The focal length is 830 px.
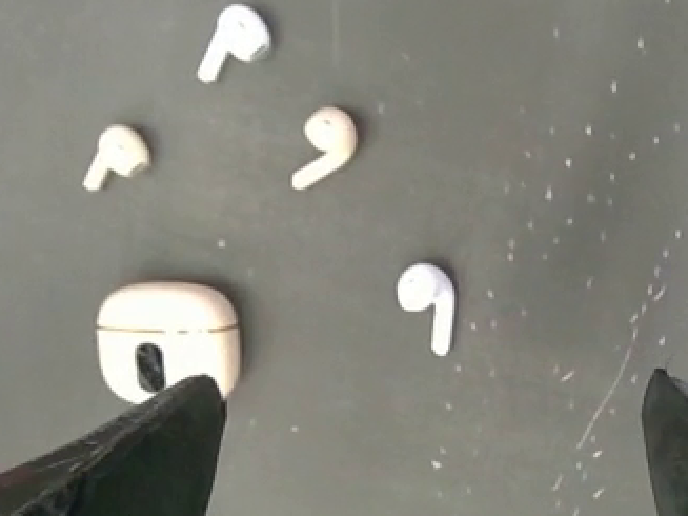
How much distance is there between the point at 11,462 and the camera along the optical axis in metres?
0.361

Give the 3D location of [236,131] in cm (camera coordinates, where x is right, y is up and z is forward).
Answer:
(-3.7, 4.5, 30.4)

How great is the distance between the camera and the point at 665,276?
25.1 cm

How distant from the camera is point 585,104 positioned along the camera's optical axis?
0.837 ft

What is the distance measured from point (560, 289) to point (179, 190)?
0.145 m

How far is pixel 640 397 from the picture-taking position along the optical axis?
258 mm

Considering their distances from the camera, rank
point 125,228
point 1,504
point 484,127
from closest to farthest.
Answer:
point 1,504 → point 484,127 → point 125,228

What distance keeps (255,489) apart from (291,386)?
4.4 cm

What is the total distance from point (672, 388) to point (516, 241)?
0.141m

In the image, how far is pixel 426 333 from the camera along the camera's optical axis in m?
0.284

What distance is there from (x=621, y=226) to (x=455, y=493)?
0.110 metres

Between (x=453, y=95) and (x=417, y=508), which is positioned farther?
(x=417, y=508)

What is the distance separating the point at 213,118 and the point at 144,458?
209 millimetres

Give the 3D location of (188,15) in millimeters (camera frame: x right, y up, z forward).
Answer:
(-55, 86, 306)

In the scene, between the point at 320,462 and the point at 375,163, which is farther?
the point at 320,462

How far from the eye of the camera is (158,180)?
1.044 feet

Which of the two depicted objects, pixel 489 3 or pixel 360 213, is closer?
pixel 489 3

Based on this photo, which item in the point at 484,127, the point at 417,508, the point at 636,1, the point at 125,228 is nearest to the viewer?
the point at 636,1

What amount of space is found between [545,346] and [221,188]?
0.130 metres

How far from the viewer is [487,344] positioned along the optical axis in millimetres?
276

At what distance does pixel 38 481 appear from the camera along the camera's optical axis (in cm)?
9.9

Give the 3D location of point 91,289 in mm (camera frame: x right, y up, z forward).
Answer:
(-97, -13, 336)

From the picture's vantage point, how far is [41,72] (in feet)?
1.094
